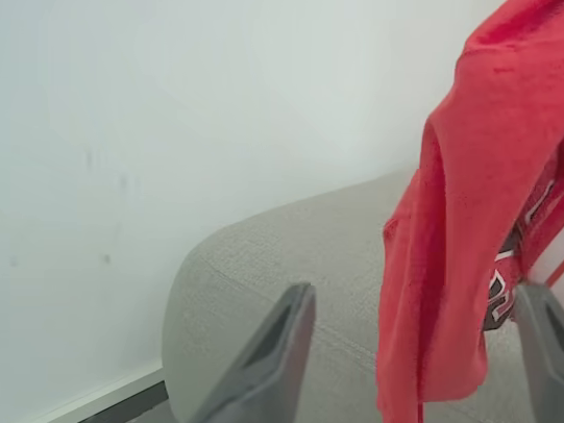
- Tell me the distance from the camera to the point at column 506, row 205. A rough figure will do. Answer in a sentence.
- From the viewpoint of this photo, the point at column 506, row 205 is 166 millimetres away.
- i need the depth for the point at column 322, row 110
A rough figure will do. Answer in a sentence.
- In camera coordinates, the point at column 322, row 110 has a depth of 838 millimetres.
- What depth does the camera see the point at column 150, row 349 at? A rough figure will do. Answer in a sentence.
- The image puts the point at column 150, row 349 at a depth of 741 millimetres.
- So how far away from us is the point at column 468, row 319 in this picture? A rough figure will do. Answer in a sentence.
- The camera sees the point at column 468, row 319 at a depth of 176 millimetres.
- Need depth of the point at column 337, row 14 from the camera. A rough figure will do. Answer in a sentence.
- The point at column 337, row 14 appears at a camera distance of 797 millimetres.
